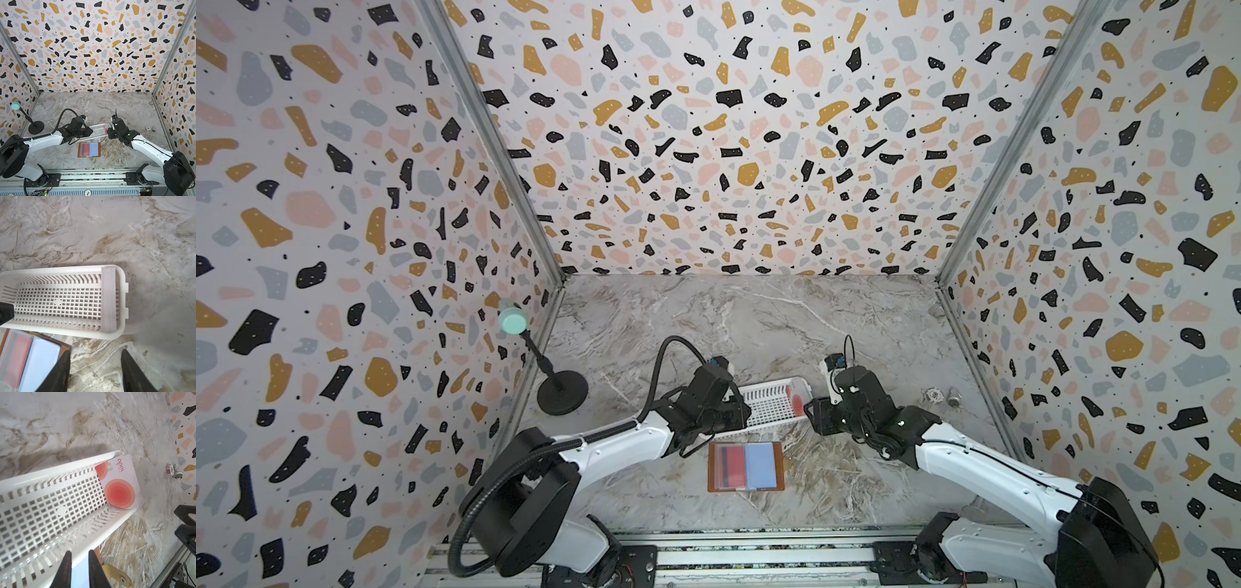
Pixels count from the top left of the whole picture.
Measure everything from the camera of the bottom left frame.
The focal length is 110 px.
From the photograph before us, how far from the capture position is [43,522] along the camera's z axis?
5.38 inches

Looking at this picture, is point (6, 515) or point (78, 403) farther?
point (78, 403)

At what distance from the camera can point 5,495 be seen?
111 millimetres

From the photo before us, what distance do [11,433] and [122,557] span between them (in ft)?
0.93

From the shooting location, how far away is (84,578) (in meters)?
0.17

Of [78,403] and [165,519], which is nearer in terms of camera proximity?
[78,403]

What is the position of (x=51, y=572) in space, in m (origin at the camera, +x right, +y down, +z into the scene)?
(-0.049, 0.082, 0.107)

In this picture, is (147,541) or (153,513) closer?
(147,541)

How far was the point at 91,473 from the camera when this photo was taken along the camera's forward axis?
206 mm

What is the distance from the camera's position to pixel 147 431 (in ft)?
1.24

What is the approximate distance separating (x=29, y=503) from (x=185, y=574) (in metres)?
0.57

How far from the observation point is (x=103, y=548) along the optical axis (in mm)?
210

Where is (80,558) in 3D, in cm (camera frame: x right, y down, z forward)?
(-2.2, 7.7, 12.7)

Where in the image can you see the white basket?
[27, 473]

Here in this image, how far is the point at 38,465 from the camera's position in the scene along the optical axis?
144 millimetres

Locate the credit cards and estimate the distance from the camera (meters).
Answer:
[118, 487], 0.202 meters

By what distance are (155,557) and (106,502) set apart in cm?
24.0

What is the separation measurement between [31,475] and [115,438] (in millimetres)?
218

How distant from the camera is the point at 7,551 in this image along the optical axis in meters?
0.11
